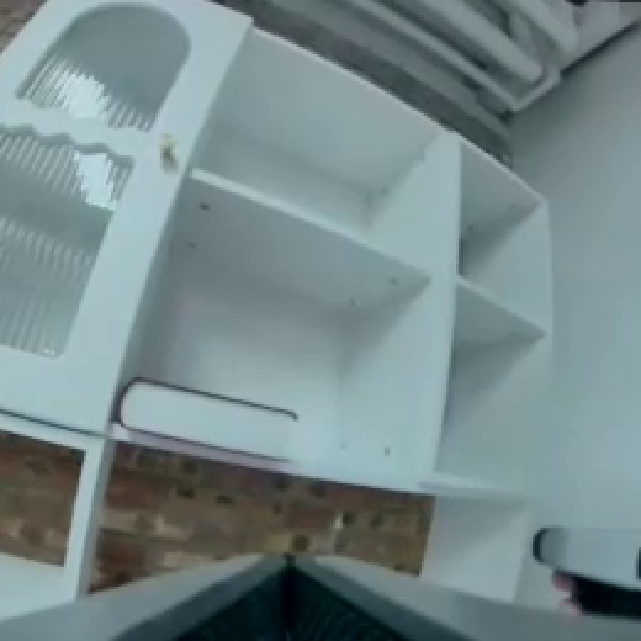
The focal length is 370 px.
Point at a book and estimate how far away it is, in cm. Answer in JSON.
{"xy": [205, 422], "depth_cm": 35.5}
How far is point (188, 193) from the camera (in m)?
0.453
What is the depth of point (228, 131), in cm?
70.0
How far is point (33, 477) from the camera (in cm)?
57.5
